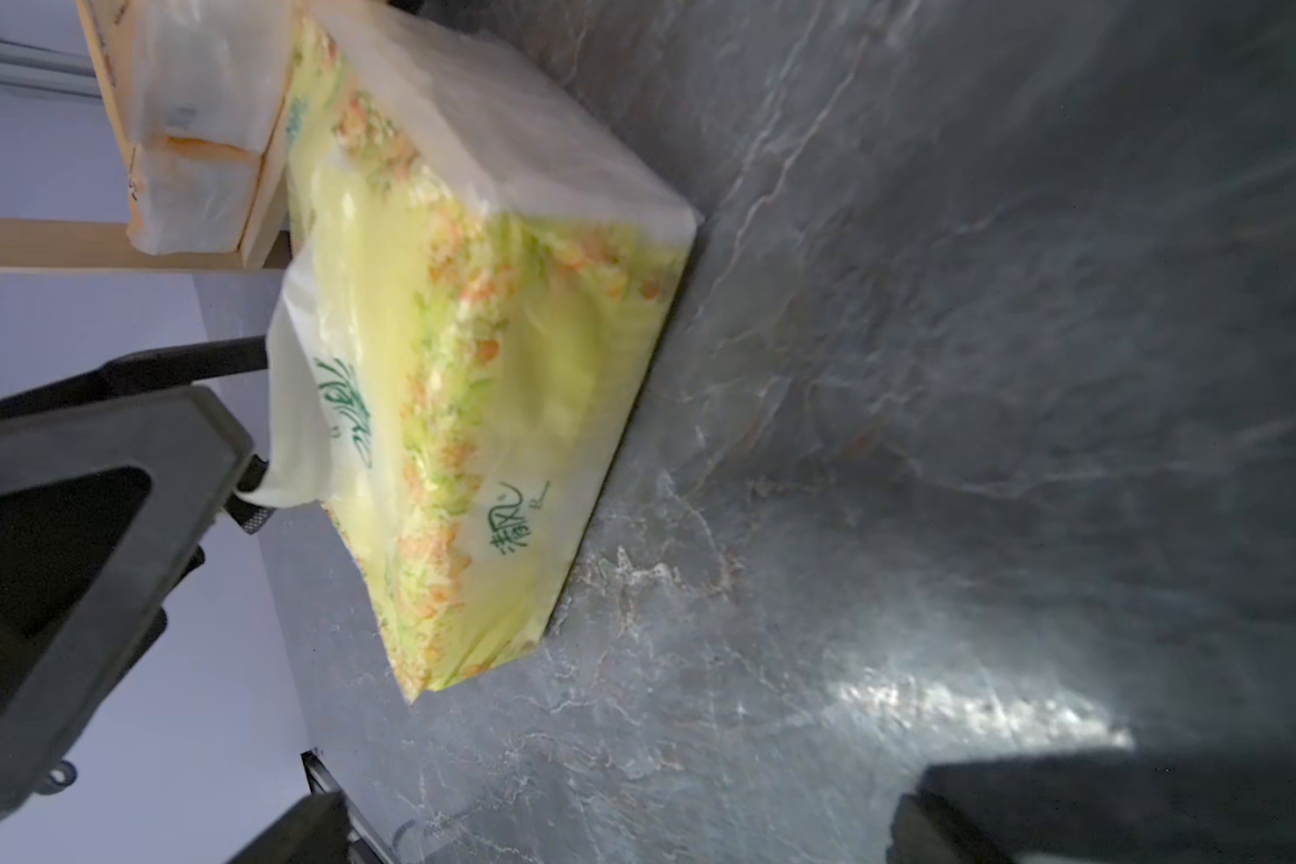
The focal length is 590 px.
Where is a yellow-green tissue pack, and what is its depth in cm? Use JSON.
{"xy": [490, 239], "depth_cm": 8.6}
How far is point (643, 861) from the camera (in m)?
0.161
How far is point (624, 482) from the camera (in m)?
0.135
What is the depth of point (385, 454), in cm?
12.0
